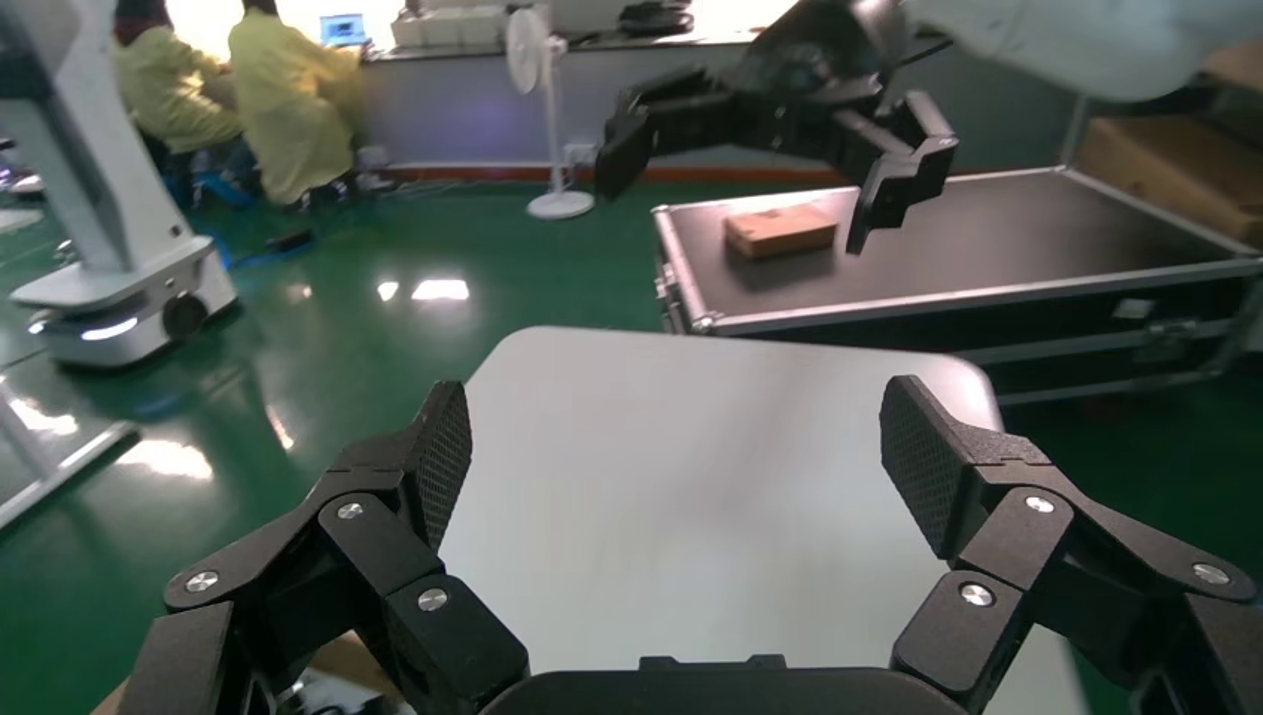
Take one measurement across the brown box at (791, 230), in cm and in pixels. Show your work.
Physical span ≈ 28.0 cm
Edge pixels: (727, 240), (837, 223)
Apparent span = √((837 − 727)² + (240 − 223)²) = 111 px
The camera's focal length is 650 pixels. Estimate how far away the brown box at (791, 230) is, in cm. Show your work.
Depth = focal length × physical span / apparent span = 650 × 28.0 / 111 = 164.0 cm
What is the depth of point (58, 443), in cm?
179.4
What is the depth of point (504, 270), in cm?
272.0
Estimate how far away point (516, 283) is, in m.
2.62
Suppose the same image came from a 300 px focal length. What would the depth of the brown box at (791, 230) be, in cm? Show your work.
Depth = focal length × physical span / apparent span = 300 × 28.0 / 111 = 75.7 cm
